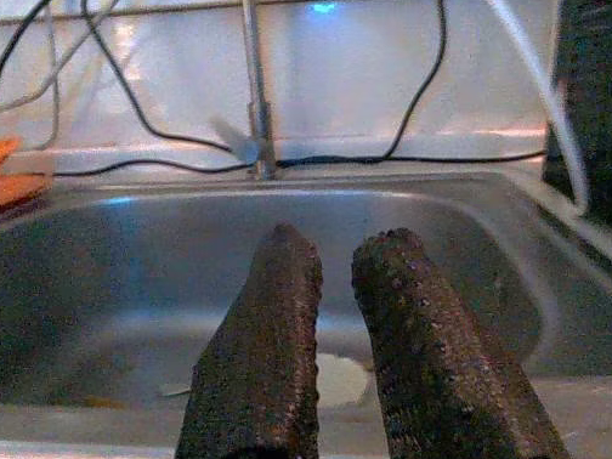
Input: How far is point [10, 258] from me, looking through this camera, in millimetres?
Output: Its depth is about 491 mm.
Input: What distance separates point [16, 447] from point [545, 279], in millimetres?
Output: I'd say 291 mm.
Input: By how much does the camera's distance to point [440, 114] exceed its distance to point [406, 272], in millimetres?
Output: Around 509 mm deeper.
